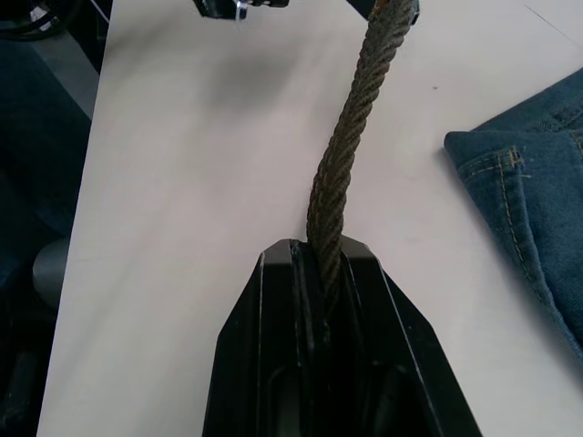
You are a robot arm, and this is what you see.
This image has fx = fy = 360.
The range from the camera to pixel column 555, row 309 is 0.138 m.
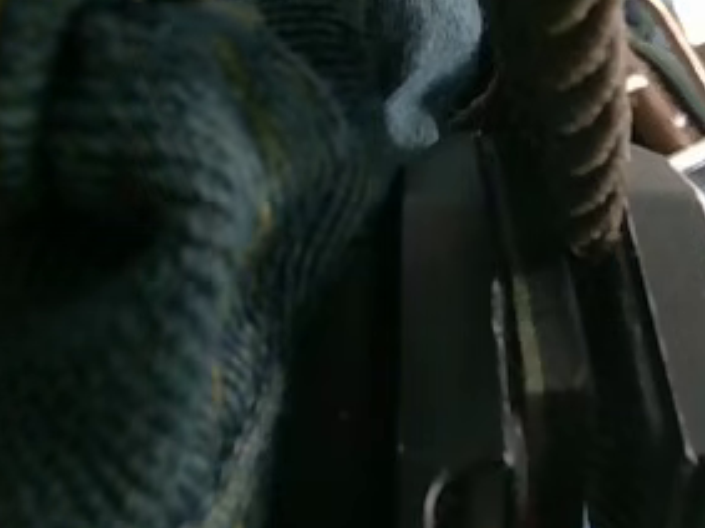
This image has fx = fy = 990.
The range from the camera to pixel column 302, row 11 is 0.081 m.
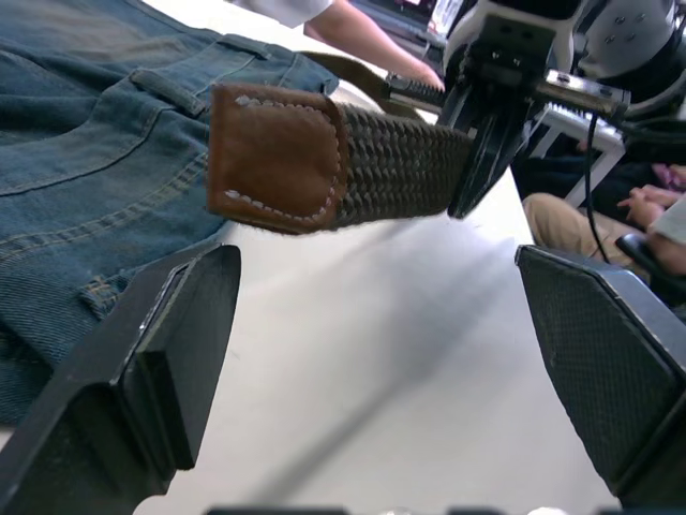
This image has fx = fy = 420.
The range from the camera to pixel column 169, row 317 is 0.063 m.
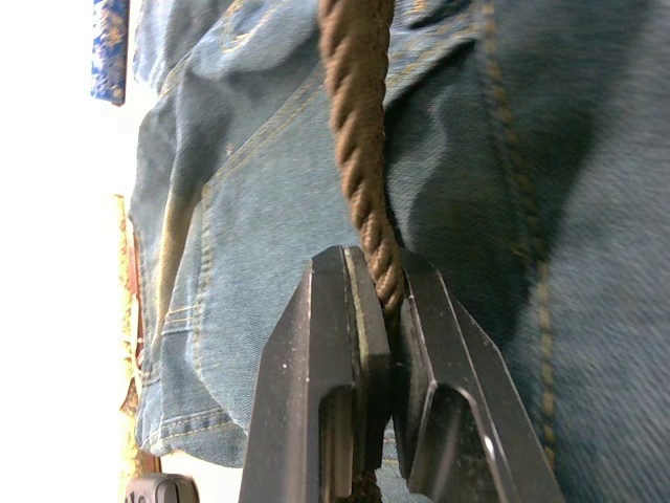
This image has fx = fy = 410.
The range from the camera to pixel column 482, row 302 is 0.091 m.
